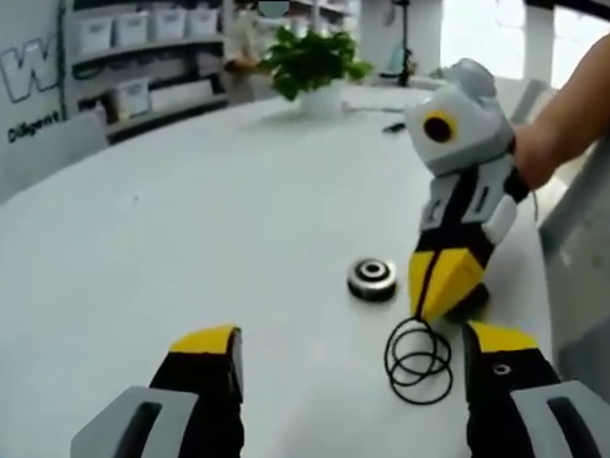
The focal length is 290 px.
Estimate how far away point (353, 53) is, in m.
0.824
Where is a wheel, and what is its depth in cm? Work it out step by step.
Position in the image: (373, 279)
Endpoints: (348, 279), (396, 279)
Apparent span = 396 - 348 = 48 px
Real span: about 4.0 cm
Depth = focal length * real span / apparent span = 290 * 4.0 / 48 = 24.2 cm
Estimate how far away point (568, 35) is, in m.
3.167
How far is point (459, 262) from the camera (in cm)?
16.0
